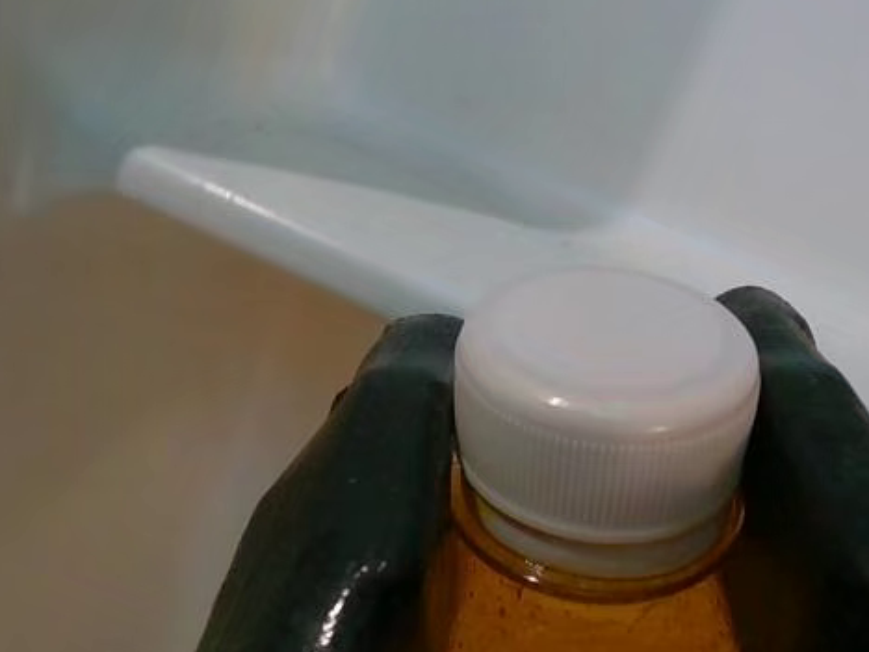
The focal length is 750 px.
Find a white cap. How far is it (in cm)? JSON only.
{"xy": [606, 400], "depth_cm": 6.4}
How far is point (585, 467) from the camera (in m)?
0.063
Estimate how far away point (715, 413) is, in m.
0.065
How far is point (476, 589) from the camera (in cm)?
7.0
